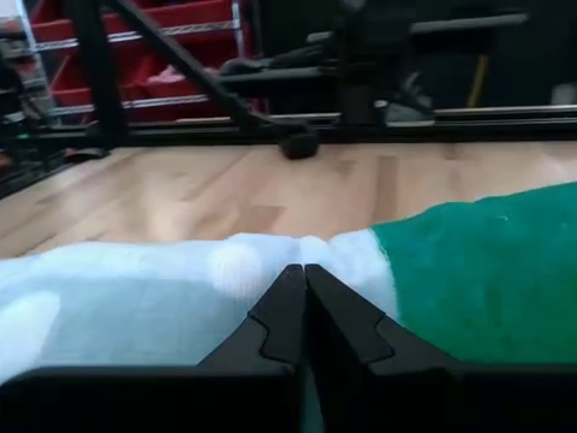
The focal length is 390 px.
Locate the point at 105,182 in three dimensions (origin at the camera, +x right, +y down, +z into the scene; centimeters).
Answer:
(-18.5, -3.5, 38.7)

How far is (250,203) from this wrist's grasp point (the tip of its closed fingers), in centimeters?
21.5

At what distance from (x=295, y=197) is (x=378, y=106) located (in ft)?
0.61

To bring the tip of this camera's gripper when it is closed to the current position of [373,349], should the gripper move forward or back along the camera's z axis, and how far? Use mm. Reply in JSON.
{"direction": "back", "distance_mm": 47}

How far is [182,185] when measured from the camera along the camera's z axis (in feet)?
1.20

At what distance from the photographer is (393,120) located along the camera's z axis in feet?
1.45

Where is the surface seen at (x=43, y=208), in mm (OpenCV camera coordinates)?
(-218, -7, 339)

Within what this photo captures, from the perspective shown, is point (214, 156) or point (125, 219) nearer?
point (125, 219)

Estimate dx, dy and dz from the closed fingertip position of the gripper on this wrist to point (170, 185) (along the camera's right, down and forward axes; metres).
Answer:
(-0.119, -0.048, 0.256)

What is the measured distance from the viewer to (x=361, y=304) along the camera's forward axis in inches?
3.11

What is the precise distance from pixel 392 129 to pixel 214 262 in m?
0.36

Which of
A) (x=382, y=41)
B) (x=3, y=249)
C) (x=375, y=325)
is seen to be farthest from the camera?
(x=382, y=41)

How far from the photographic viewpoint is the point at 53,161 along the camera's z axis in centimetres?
45.8

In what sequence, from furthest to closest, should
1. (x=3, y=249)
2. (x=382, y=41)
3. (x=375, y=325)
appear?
1. (x=382, y=41)
2. (x=3, y=249)
3. (x=375, y=325)

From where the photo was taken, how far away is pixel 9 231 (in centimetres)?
30.2

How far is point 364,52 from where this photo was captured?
419 millimetres

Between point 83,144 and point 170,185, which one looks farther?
point 83,144

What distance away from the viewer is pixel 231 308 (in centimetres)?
11.5

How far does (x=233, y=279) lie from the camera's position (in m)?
0.12

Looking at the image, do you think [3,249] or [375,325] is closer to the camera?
[375,325]

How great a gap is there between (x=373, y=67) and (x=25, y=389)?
1.461 ft

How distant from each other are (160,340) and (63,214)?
0.878ft

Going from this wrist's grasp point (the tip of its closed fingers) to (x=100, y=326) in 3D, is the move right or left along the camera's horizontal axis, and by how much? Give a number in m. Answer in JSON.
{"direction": "left", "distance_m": 0.061}

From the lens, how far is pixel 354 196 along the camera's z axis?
0.32 metres

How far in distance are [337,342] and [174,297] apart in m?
0.06

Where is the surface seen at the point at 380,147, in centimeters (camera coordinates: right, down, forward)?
(9.8, -7.4, 42.5)

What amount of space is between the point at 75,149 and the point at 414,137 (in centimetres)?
41.5
